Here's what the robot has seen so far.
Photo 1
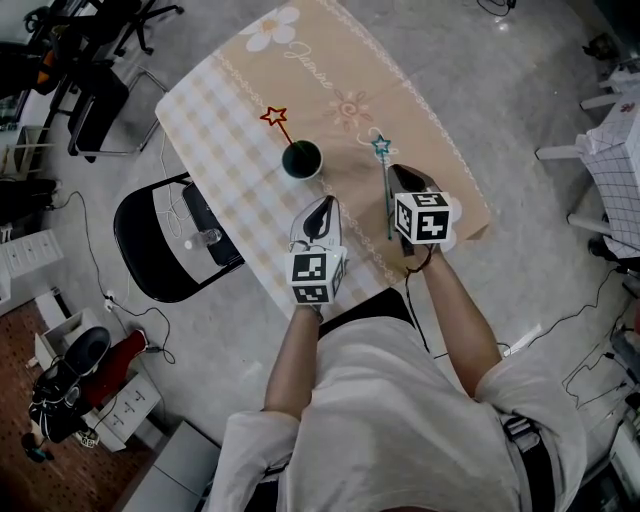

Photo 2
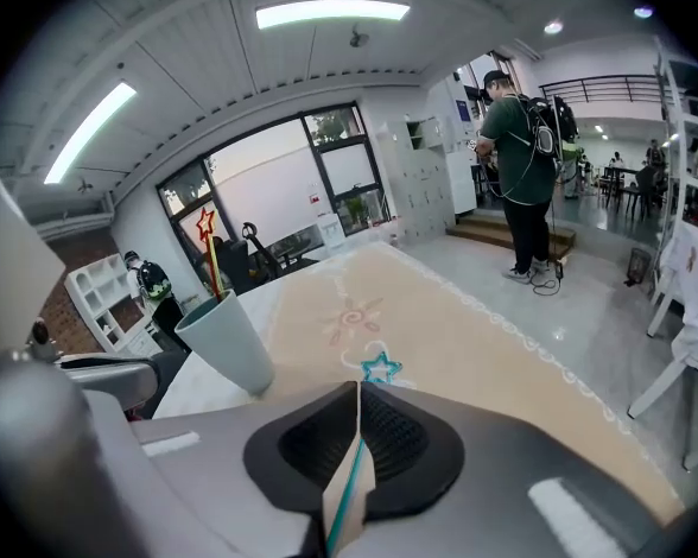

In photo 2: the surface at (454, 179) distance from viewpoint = 2.45m
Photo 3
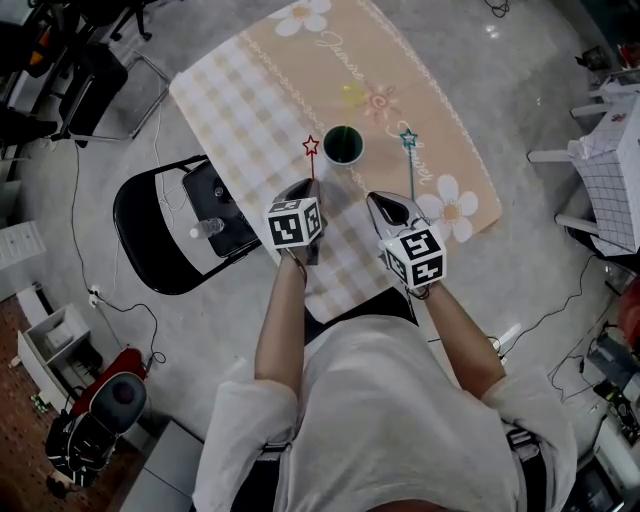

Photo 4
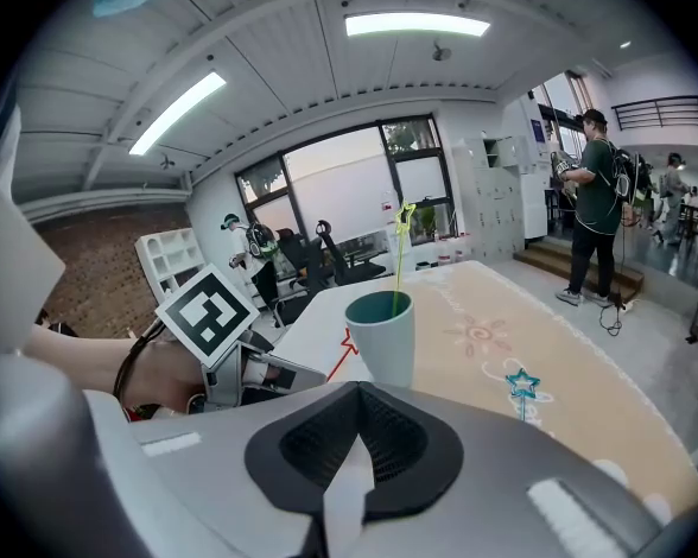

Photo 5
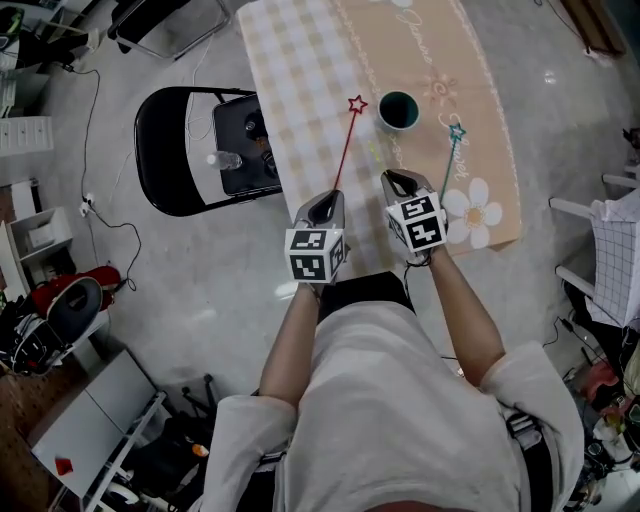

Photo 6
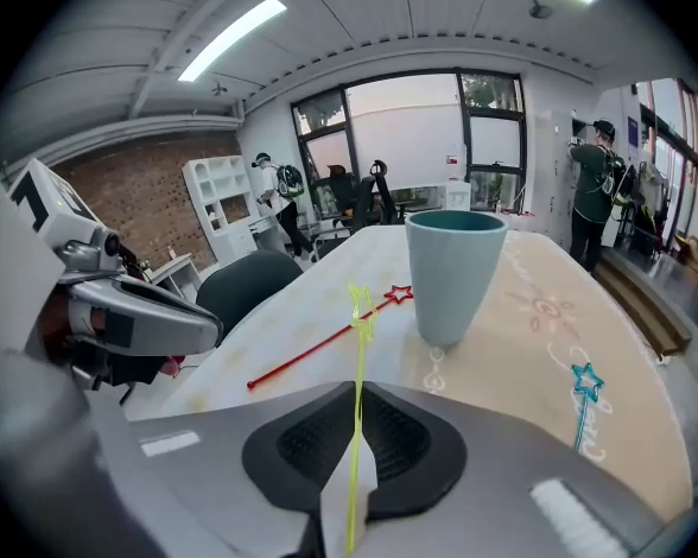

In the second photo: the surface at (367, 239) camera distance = 2.80m
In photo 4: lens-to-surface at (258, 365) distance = 0.15m
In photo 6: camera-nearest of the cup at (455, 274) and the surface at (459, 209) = the cup at (455, 274)
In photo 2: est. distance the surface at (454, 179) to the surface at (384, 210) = 1.30m
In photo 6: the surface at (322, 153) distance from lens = 2.77m
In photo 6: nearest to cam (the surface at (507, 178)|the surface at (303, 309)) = the surface at (303, 309)
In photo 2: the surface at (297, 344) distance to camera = 0.26m
